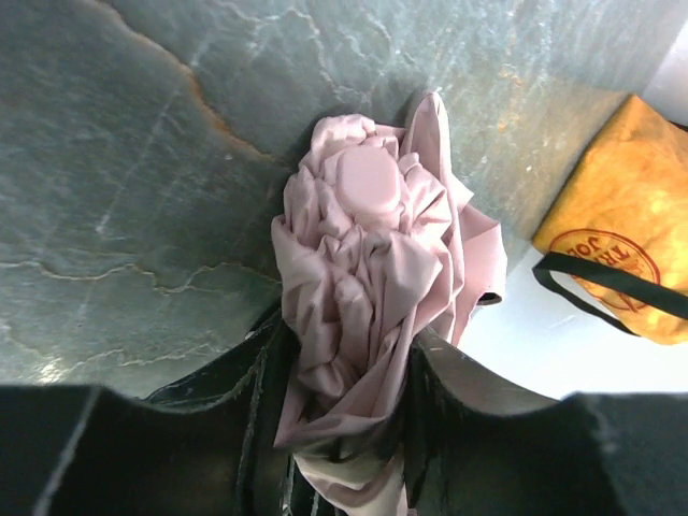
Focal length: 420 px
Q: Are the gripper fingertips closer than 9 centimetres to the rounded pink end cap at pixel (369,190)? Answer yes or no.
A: Yes.
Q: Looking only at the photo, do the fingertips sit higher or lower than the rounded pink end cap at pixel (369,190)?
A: Lower.
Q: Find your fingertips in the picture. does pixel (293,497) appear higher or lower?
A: Lower.
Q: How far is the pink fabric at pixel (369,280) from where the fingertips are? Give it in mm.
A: Around 46 millimetres.
